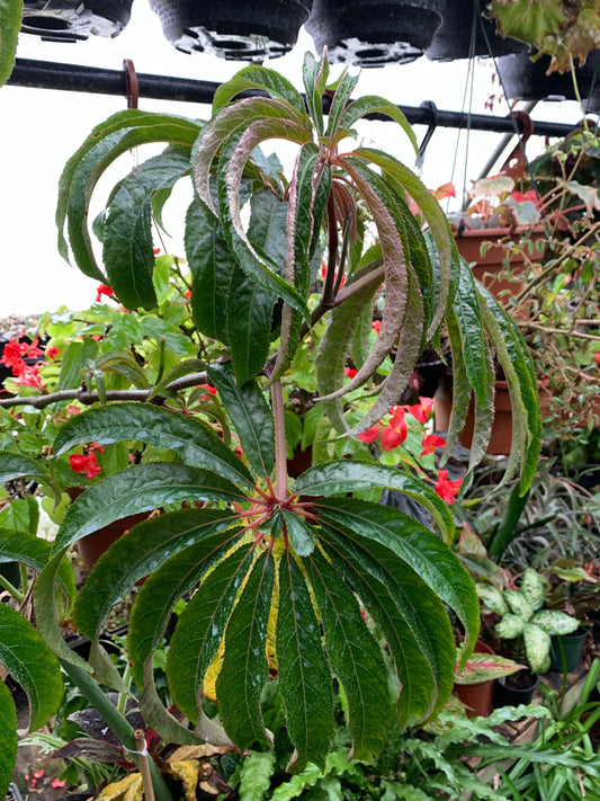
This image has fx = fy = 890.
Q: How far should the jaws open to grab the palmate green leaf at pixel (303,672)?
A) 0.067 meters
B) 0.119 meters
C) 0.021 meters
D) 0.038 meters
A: D) 0.038 meters
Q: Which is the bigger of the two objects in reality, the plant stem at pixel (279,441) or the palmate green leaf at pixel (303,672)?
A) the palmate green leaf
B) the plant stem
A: A) the palmate green leaf
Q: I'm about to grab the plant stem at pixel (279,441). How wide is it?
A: 0.008 meters
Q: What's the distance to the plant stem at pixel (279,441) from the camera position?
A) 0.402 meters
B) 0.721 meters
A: B) 0.721 meters
